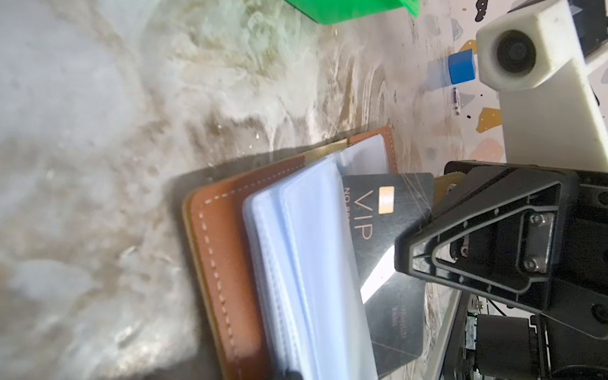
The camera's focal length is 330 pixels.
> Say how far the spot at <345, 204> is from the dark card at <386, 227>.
1.1 in.
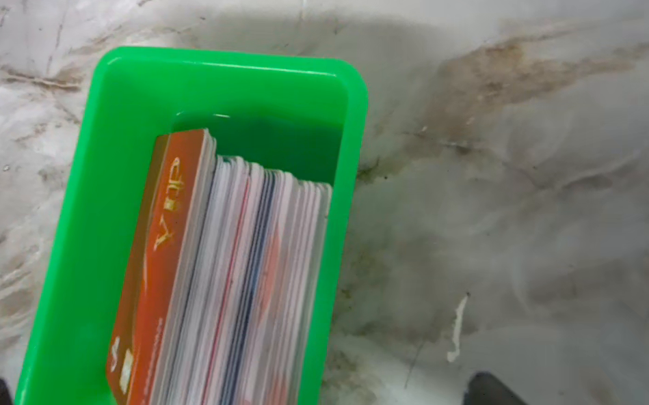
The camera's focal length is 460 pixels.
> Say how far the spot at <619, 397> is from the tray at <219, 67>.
5.4 in.
